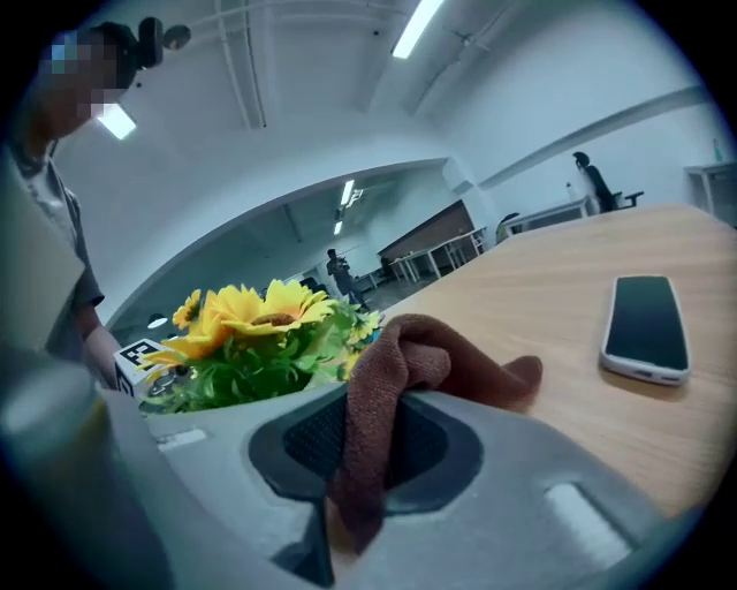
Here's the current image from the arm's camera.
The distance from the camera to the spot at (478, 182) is 2.4 meters.
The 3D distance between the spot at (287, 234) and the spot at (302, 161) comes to 3.5 meters.
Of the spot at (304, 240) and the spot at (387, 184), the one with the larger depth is the spot at (304, 240).
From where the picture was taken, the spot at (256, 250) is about 4.7 meters away.
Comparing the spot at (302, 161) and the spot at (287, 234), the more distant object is the spot at (287, 234).
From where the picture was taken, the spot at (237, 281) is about 4.5 meters away.
